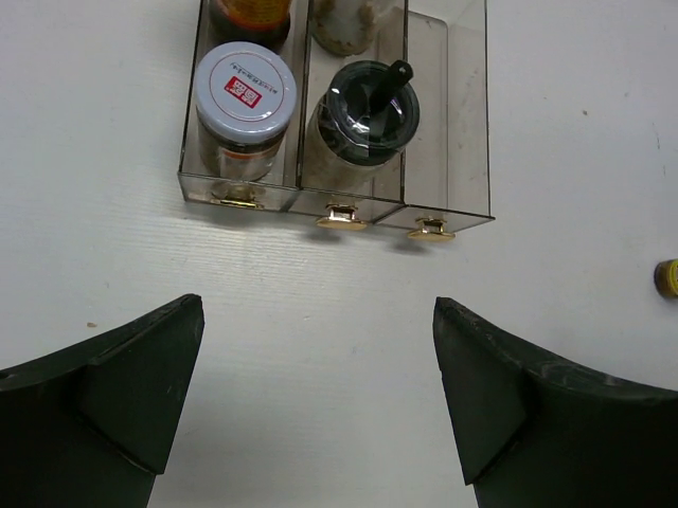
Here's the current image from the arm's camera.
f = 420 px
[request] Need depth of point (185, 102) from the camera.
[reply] About 33.6 cm
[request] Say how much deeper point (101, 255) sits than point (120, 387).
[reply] About 21.1 cm
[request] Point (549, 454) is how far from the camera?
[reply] About 7.0 cm
